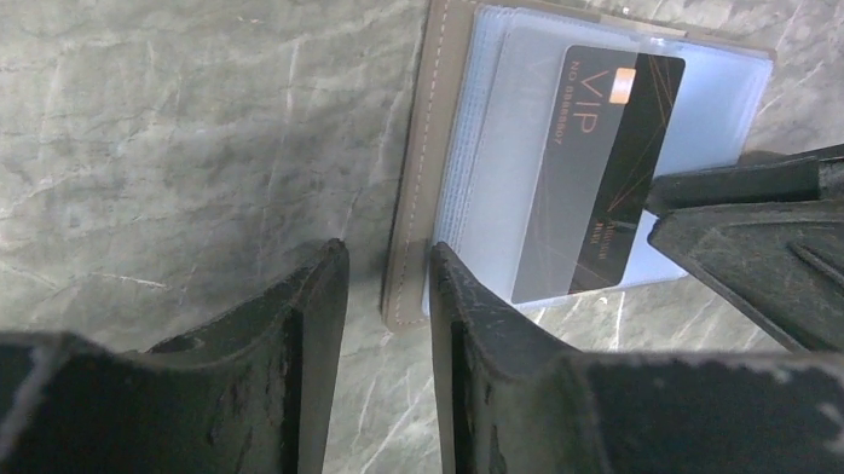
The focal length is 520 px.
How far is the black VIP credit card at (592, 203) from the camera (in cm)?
17.8
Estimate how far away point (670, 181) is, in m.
0.186
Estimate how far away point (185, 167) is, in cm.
12.5
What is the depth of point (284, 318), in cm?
8.8
